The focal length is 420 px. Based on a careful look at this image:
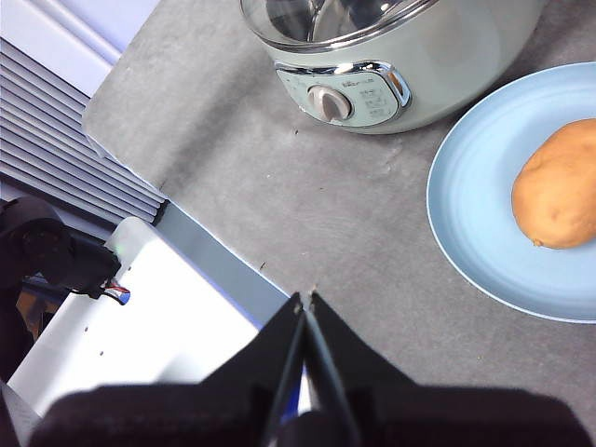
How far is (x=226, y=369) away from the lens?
84mm

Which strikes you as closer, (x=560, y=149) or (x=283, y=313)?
(x=283, y=313)

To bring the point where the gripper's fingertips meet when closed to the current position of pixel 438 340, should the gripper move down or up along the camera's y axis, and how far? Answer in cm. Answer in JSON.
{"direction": "down", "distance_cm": 6.5}

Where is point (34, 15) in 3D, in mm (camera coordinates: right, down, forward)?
(-731, -559, 1130)

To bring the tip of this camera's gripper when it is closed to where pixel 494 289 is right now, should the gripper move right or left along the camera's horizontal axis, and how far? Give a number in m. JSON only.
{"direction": "right", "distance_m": 0.135}

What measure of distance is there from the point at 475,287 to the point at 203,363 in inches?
10.61

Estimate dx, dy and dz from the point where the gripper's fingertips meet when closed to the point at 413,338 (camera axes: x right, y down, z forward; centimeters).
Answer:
(8.5, 6.6, 19.7)

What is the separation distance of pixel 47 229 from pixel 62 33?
1033 mm

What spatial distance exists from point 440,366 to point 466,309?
0.047 m

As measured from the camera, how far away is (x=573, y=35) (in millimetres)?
359

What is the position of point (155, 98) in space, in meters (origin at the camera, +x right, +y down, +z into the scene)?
(-0.230, -0.191, 0.648)

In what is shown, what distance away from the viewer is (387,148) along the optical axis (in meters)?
0.409

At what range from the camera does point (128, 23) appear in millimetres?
1276

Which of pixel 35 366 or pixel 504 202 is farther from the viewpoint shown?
pixel 35 366

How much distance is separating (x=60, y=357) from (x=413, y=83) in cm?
52.7

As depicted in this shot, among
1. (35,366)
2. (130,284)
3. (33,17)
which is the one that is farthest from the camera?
(33,17)

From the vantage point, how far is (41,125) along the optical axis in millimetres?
1260

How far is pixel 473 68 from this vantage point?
32.9 cm

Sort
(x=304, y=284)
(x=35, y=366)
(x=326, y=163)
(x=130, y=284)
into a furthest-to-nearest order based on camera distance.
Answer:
(x=35, y=366) > (x=130, y=284) > (x=326, y=163) > (x=304, y=284)

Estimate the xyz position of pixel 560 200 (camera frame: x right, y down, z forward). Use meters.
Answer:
(0.161, -0.014, 0.267)

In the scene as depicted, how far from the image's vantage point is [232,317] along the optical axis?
42.7cm

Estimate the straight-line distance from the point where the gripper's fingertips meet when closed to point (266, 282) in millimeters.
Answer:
296

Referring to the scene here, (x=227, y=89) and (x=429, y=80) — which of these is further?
(x=227, y=89)

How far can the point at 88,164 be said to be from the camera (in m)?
1.398

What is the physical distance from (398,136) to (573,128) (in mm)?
157

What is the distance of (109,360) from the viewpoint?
0.488 metres

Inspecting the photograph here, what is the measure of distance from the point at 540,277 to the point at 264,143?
31.9cm
